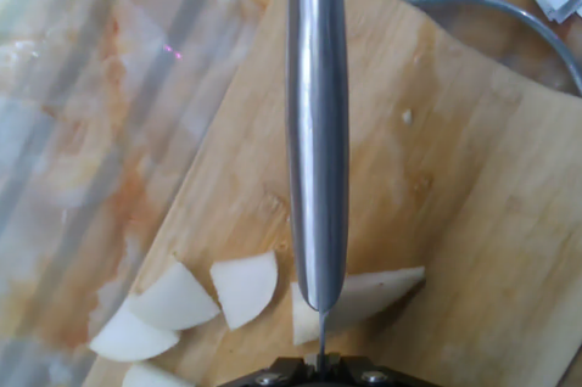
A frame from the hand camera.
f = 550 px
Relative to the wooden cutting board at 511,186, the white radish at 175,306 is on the left in the image.
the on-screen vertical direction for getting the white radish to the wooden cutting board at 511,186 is up
